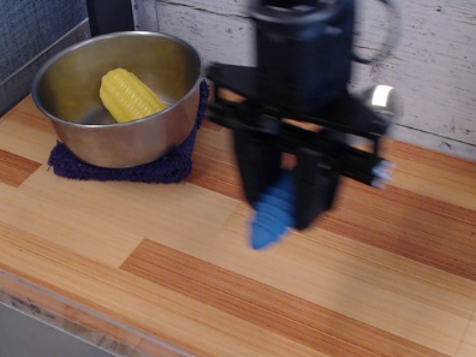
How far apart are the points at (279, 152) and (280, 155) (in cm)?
0.3
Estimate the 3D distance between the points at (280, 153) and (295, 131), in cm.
3.2
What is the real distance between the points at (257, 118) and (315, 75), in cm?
4.5
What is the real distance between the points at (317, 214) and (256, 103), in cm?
6.3
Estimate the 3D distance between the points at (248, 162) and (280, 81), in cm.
5.2
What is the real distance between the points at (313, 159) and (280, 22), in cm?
6.5
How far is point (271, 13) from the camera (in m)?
0.30
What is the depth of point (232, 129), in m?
0.36
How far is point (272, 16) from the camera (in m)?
0.30
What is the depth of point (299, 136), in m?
0.35
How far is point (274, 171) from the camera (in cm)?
38.5
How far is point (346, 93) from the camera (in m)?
0.34
